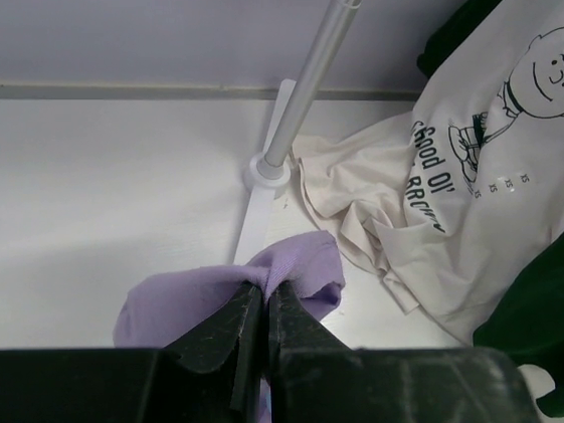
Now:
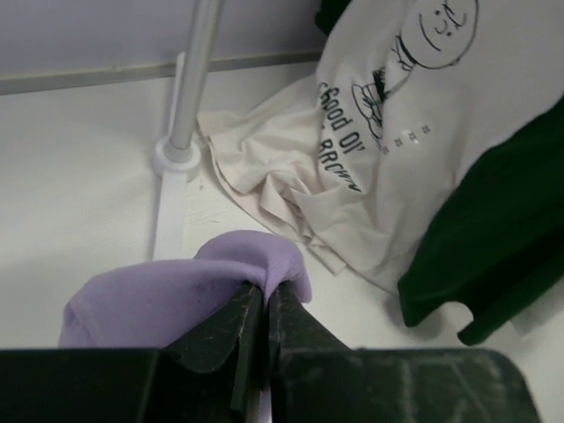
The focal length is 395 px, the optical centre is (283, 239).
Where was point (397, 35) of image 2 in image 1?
[505, 82]
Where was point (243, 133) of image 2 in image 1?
[333, 159]
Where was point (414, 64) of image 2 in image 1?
[520, 112]
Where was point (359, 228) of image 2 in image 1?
[438, 270]
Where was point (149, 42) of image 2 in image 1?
[257, 67]
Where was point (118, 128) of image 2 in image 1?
[218, 140]
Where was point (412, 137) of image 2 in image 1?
[509, 184]
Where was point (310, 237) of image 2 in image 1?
[385, 271]
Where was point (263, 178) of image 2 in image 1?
[347, 205]
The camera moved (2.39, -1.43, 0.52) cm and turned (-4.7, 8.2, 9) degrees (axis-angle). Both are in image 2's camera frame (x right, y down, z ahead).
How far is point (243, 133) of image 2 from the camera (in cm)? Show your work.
In image 1: (333, 159)
Lens distortion: small
Corrected for the turn = (333, 159) rotated by (4.7, -8.2, -9) degrees = (261, 123)
Disparity in x = 261 - 243 = 18 px
Pixels from centre = 261 - 283 = -22 px
Depth = (focal length * move right - pixels from centre * move ahead) / disparity = (395 * 2.39 - (-22) * 0.52) / 18 = (944.05 - (-11.44)) / 18 = 955.49 / 18 = 53.1 cm
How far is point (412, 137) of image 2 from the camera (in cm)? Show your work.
In image 1: (509, 184)
Lens distortion: small
Corrected for the turn = (509, 184) rotated by (4.7, -8.2, -9) degrees = (430, 126)
Disparity in x = 430 - 412 = 18 px
Pixels from centre = 430 - 283 = 147 px
Depth = (focal length * move right - pixels from centre * move ahead) / disparity = (395 * 2.39 - 147 * 0.52) / 18 = (944.05 - 76.44) / 18 = 867.61 / 18 = 48.2 cm
